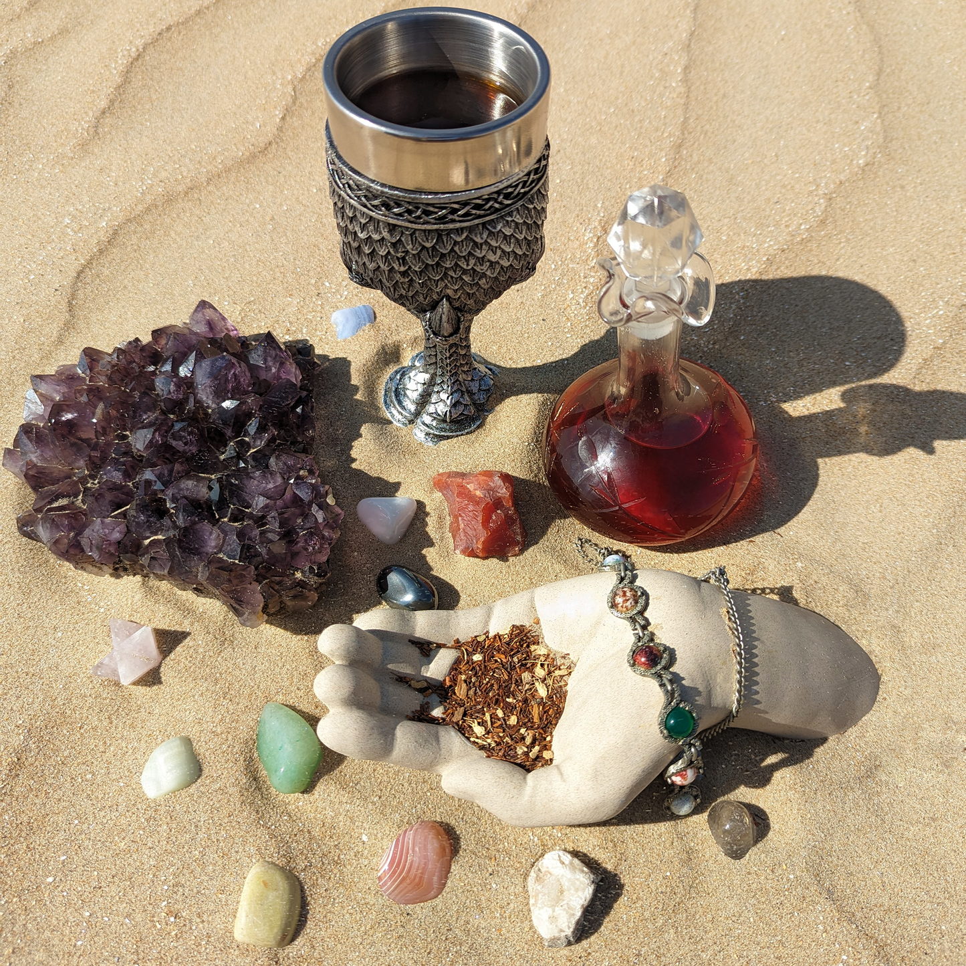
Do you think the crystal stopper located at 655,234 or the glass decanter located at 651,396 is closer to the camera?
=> crystal stopper
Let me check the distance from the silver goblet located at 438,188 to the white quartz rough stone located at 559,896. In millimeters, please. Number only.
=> 251
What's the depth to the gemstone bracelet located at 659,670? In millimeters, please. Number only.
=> 464
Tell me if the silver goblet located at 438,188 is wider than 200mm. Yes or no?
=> no
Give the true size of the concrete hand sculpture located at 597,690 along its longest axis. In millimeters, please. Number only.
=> 201
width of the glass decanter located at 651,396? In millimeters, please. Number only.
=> 70
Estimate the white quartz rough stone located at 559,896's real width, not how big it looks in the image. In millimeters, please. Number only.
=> 22
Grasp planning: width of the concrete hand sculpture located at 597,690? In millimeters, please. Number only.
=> 87
